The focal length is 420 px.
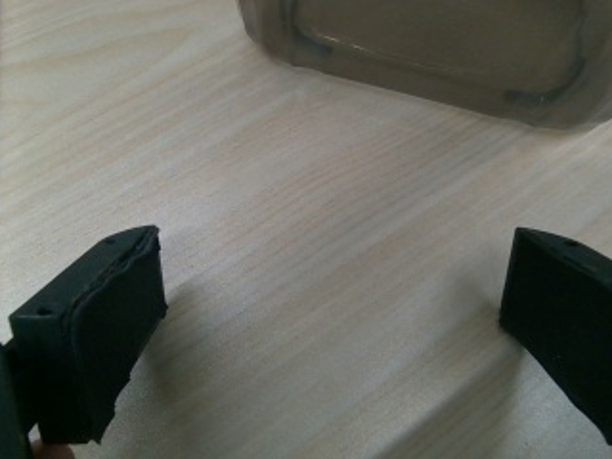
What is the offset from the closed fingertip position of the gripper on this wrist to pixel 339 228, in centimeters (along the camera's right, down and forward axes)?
(0.2, -0.8, 0.2)

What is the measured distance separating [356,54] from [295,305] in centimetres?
9.1

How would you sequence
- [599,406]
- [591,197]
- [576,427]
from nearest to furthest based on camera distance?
1. [599,406]
2. [576,427]
3. [591,197]

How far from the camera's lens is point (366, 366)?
0.328ft

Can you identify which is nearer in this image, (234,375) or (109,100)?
(234,375)

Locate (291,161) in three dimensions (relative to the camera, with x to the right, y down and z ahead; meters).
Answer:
(-0.004, -0.020, 0.126)

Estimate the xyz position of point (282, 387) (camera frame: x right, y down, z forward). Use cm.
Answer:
(-0.6, 3.7, 9.7)

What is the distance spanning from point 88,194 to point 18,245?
0.075ft

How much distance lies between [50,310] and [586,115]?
0.154m

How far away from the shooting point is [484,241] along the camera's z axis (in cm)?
11.6

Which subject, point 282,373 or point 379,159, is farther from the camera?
point 379,159

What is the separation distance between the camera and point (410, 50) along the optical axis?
14.5 cm

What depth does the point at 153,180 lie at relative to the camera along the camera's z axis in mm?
121

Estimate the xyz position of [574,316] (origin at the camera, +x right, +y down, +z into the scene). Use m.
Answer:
(0.048, 0.016, 0.074)

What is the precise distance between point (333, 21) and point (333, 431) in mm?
134

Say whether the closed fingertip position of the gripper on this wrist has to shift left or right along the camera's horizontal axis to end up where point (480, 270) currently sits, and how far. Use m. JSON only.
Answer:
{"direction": "right", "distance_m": 0.040}

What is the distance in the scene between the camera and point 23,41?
0.147 metres

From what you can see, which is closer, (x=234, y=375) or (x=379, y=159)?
(x=234, y=375)

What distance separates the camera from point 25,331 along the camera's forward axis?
5.8cm

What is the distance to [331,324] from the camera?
4.11 inches

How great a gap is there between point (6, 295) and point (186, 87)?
8.2cm

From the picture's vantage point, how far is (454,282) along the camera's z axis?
4.35 inches

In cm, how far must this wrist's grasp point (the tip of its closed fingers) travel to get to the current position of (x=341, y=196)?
1.9

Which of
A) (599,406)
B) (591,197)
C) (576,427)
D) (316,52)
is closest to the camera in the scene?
(599,406)

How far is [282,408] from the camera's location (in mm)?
95

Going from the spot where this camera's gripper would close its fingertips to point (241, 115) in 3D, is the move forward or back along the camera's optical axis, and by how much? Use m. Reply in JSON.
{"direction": "forward", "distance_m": 0.019}
